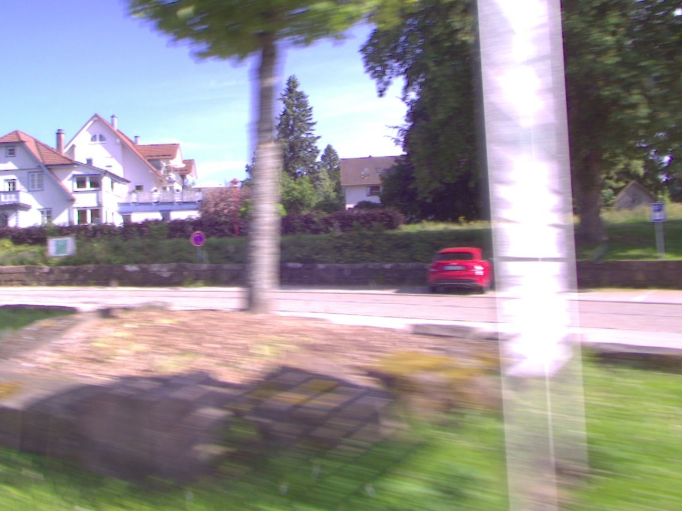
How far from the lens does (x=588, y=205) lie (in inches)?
949

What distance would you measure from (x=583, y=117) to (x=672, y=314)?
33.6ft

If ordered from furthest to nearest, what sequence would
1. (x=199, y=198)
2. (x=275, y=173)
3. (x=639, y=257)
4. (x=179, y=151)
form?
(x=179, y=151) > (x=199, y=198) > (x=639, y=257) > (x=275, y=173)

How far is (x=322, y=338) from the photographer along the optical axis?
4.67m

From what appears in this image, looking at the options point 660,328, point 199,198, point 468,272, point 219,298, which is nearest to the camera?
point 660,328

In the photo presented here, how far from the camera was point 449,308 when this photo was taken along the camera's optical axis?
13839 mm

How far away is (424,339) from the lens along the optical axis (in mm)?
5531

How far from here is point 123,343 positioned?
4627 mm

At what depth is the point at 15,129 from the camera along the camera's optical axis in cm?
4296

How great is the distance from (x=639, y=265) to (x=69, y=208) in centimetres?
3839

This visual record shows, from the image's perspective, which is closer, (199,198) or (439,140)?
(439,140)

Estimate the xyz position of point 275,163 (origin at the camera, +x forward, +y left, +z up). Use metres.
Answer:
(5.87, 0.69, 0.92)

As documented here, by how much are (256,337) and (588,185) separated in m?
22.2

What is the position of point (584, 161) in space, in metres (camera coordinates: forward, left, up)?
(23.84, -9.73, 3.67)

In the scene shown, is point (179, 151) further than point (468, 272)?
Yes

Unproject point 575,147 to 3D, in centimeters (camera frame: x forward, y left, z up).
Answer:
(2322, -915, 410)

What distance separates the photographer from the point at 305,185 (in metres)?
69.5

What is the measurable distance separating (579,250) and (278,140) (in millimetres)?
19648

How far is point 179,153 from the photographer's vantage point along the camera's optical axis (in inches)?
2566

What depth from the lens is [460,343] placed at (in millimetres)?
4783

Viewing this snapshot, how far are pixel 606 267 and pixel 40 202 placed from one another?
39.3m

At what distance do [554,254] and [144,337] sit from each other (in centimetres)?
321

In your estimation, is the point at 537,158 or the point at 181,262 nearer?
the point at 537,158
